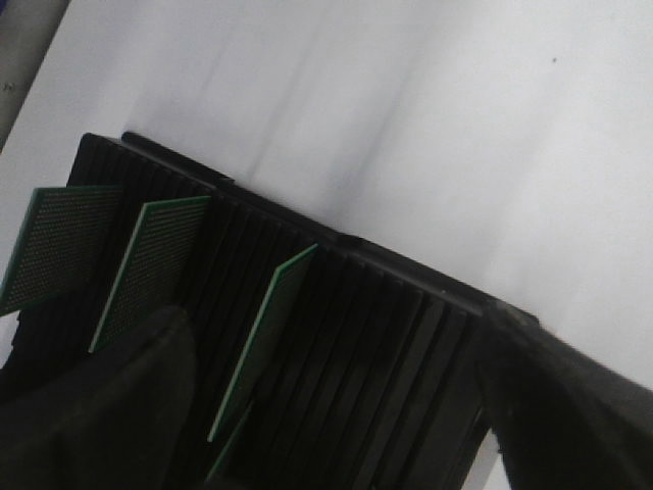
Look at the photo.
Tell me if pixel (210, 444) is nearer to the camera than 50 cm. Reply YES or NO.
YES
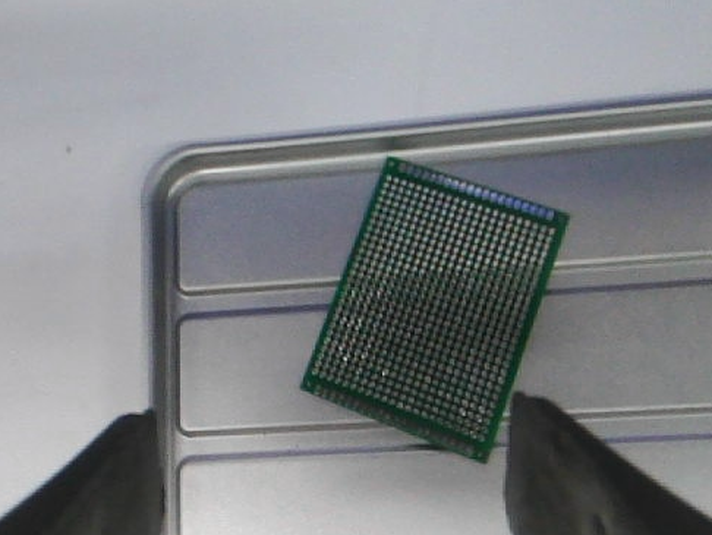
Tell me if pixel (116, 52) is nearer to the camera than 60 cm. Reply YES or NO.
YES
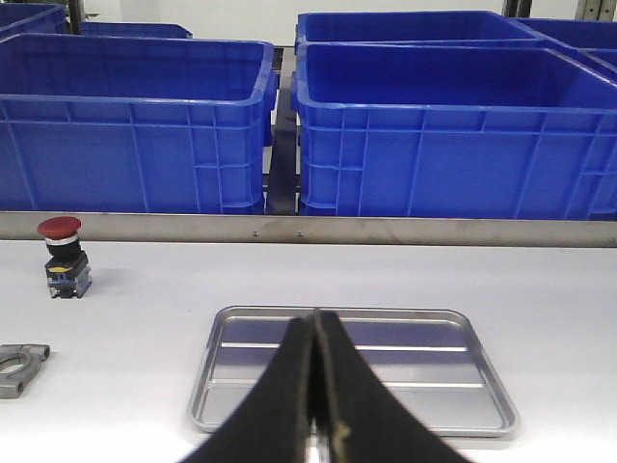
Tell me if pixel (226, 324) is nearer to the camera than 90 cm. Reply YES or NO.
YES
